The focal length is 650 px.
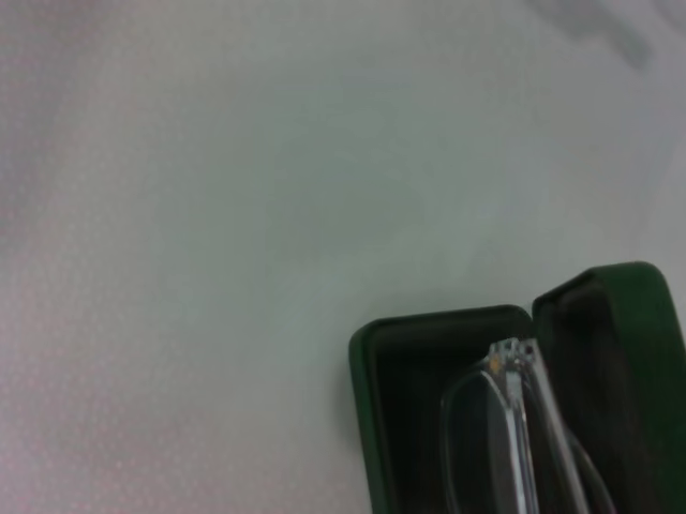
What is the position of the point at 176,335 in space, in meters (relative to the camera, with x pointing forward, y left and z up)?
(0.215, 0.057, -0.025)

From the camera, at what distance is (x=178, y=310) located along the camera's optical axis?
21.7 centimetres

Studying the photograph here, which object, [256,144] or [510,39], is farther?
[510,39]

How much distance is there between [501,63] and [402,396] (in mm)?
160

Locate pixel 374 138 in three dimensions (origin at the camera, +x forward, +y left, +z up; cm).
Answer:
(26.0, -1.0, 4.8)

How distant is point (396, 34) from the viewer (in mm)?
276

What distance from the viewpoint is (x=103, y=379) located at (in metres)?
0.204

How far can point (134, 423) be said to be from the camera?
0.204 meters

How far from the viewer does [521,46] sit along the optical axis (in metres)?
0.298

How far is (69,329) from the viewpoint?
0.673 ft

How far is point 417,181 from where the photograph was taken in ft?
0.860

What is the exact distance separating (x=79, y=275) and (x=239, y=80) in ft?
0.305

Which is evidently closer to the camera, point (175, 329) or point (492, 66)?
point (175, 329)

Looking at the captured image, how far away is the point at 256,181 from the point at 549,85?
5.79 inches

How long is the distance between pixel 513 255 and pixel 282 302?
0.101m

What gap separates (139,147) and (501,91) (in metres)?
0.156

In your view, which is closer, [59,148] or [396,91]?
[59,148]

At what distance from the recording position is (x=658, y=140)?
0.310 m

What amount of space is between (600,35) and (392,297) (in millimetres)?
175

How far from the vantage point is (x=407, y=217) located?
0.841 feet

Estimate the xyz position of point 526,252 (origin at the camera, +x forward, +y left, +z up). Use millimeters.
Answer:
(271, -73, 3)
